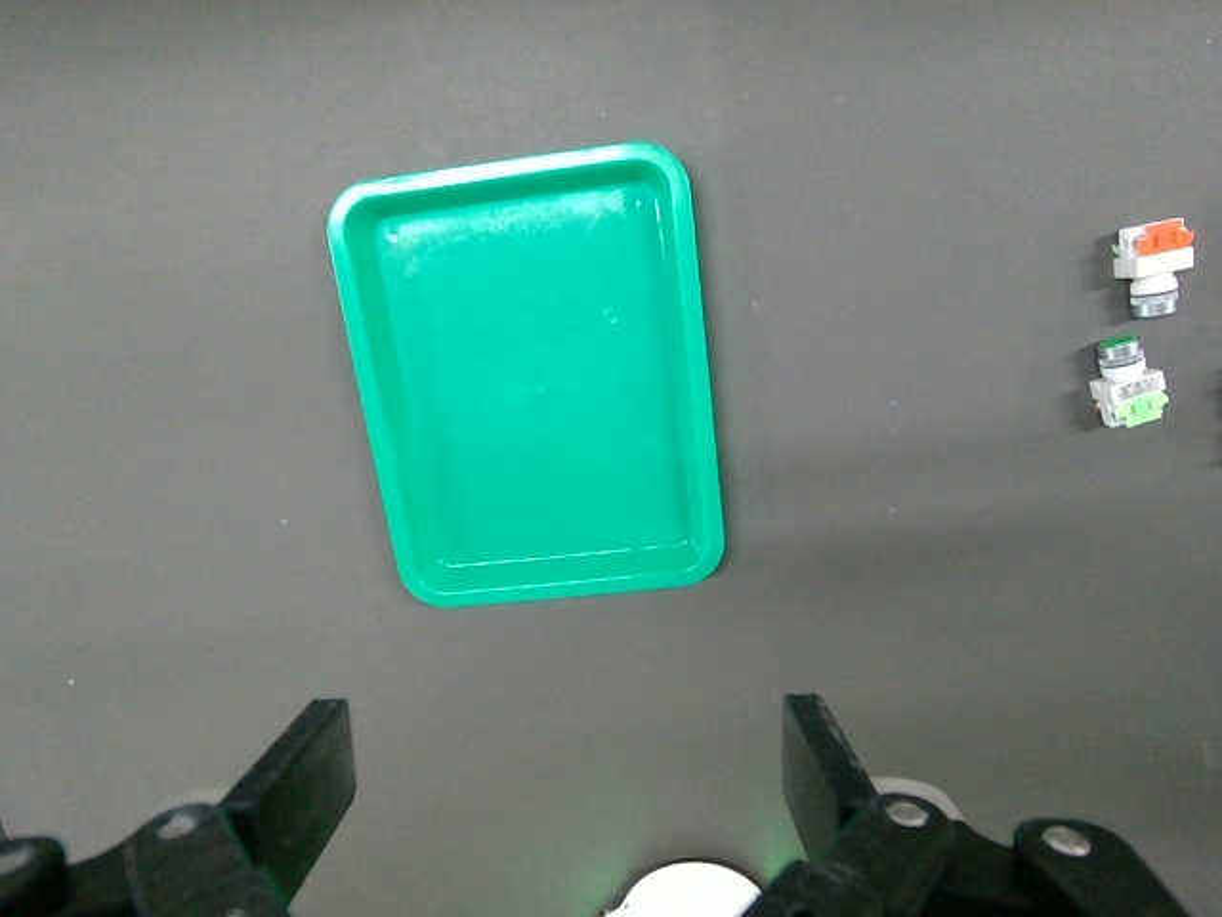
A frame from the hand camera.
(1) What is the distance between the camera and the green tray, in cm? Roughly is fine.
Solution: ~57 cm.
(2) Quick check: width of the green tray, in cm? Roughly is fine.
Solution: ~26 cm.
